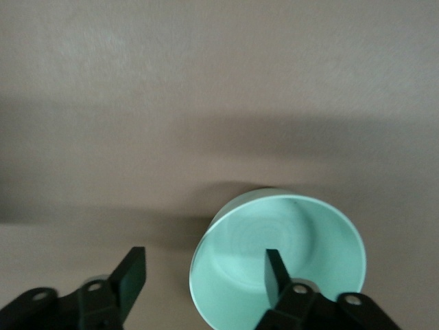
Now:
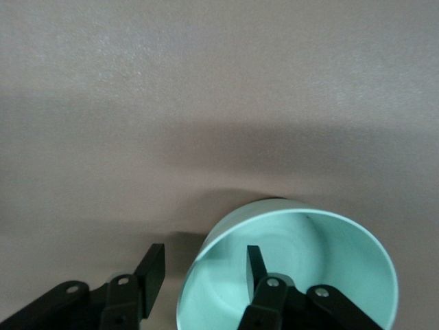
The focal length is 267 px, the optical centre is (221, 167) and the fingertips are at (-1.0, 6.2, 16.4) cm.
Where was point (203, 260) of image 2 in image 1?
[209, 239]
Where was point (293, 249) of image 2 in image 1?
[284, 230]
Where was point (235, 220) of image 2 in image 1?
[234, 205]
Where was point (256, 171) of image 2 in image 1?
[252, 164]
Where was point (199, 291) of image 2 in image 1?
[206, 263]
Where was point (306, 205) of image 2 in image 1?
[294, 192]
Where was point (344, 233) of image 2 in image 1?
[325, 215]
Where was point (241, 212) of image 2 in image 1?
[239, 199]
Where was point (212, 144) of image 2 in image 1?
[215, 139]
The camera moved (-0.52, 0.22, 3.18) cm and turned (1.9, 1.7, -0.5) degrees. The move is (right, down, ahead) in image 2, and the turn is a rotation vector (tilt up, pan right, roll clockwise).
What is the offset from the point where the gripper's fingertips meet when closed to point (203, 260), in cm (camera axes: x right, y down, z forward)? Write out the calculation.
In image 1: (209, 239)
Lens distortion: small
Without the rotation = (209, 239) rotated by (-1.9, -1.7, 0.5) degrees = (200, 249)
Parallax in y = 249 - 260 = -11 px
Pixels from centre = 249 - 167 = 82 px
Depth = (focal length * move down - pixels from centre * move ahead) / parallax = (267 * 0.22 - 82 * 3.18) / (-11) = (58.74 - 260.76) / (-11) = -202.02 / (-11) = 18.4 cm
Right of the camera = (x - centre x) * depth / focal length = (203 - 221) * 18.4 / 267 = -1.2 cm
Down from the camera = (y - centre y) * depth / focal length = (260 - 167) * 18.4 / 267 = 6.4 cm
From the fingertips = (right, down, depth) - fingertips = (-1.2, 6.4, 18.4) - (-1.0, 6.2, 16.4) = (-0.2, 0.2, 2.0) cm
Between the fingers? no
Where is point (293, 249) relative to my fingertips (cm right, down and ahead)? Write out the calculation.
In image 1: (284, 230)
Lens distortion: small
Without the rotation = (284, 230) rotated by (-1.9, -1.7, 0.5) degrees = (276, 239)
Parallax in x = 276 - 293 = -17 px
Pixels from centre = 276 - 221 = 55 px
Depth = (focal length * move right - pixels from centre * move ahead) / parallax = (267 * (-0.52) - 55 * 3.18) / (-17) = (-138.84 - 174.9) / (-17) = -313.74 / (-17) = 18.5 cm
Right of the camera = (x - centre x) * depth / focal length = (293 - 221) * 18.5 / 267 = 5.0 cm
Down from the camera = (y - centre y) * depth / focal length = (249 - 167) * 18.5 / 267 = 5.7 cm
From the fingertips = (right, down, depth) - fingertips = (5.0, 5.7, 18.5) - (-1.0, 6.2, 16.4) = (6.0, -0.5, 2.1) cm
Between the fingers? no
